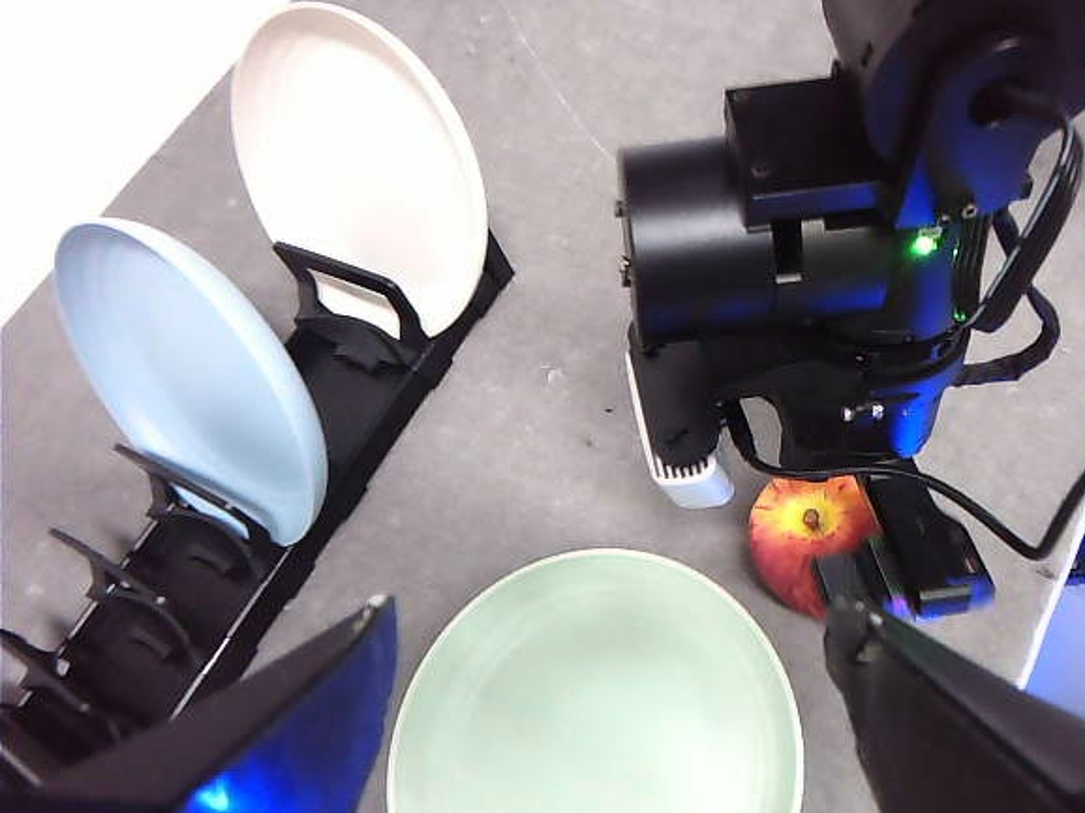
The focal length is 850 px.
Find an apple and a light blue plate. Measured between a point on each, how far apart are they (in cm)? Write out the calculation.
Apple: pixel (808, 522), depth: about 38.2 cm
Light blue plate: pixel (184, 365), depth: about 49.4 cm
Difference in the image plane: about 34.4 cm
Depth difference = 49.4 - 38.2 = 11.2 cm
Total distance = sqrt(difference in the image plane^2 + depth difference^2) = sqrt(34.4^2 + 11.2^2) = 36.2 cm
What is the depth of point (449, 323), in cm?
53.1
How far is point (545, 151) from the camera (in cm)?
62.3
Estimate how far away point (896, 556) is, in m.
0.32
